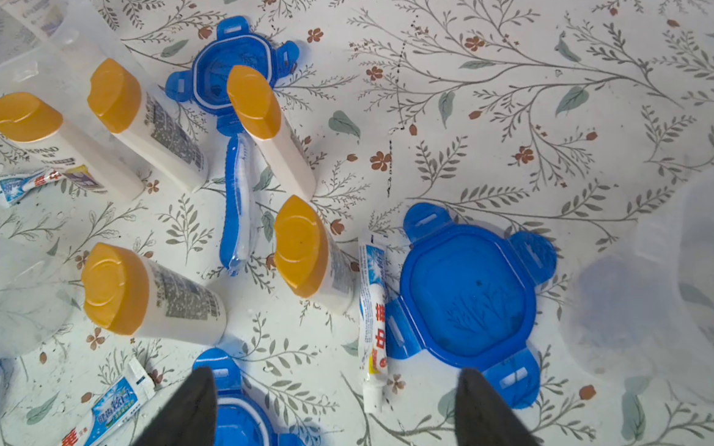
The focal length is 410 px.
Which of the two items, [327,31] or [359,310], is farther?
[327,31]

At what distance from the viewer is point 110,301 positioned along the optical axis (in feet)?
0.630

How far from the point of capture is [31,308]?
0.293m

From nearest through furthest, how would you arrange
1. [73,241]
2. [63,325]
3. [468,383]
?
[468,383] → [63,325] → [73,241]

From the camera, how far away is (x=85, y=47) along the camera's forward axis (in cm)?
23.7

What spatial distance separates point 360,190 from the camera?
32.4 centimetres

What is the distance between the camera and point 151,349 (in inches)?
12.08

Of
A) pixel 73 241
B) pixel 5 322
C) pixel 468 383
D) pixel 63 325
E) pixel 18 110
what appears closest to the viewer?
pixel 468 383

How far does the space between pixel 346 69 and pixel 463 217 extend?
0.529 ft

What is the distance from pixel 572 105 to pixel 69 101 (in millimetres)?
366

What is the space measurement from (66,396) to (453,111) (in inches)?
13.91

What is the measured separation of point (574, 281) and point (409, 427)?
0.443 ft

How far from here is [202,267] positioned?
12.60 inches

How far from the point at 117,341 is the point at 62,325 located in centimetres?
5.0

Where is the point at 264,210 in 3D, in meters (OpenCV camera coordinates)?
(-0.075, -0.011, 0.329)

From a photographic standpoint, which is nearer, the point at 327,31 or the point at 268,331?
the point at 268,331

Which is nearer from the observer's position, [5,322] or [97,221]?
[5,322]

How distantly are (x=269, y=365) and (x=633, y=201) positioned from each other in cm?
27.4

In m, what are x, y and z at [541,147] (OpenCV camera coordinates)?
(0.141, -0.055, 0.317)

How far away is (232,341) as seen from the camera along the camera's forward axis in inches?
11.88

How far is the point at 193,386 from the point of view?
0.293ft

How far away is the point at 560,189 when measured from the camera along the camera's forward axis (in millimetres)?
306

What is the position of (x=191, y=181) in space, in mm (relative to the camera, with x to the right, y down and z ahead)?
(-135, -32, 325)
